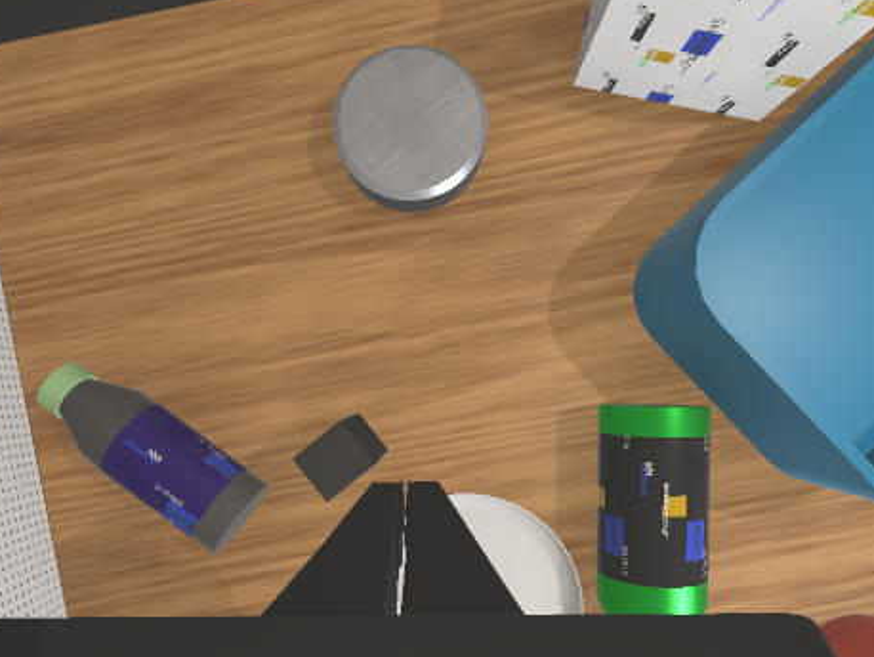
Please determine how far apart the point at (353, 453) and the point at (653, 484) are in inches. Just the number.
6.0
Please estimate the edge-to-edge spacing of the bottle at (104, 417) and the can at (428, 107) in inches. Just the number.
6.6
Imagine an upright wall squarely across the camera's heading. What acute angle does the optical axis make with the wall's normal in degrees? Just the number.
86
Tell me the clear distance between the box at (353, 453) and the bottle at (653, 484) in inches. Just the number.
4.7
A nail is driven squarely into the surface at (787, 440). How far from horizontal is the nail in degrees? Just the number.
0
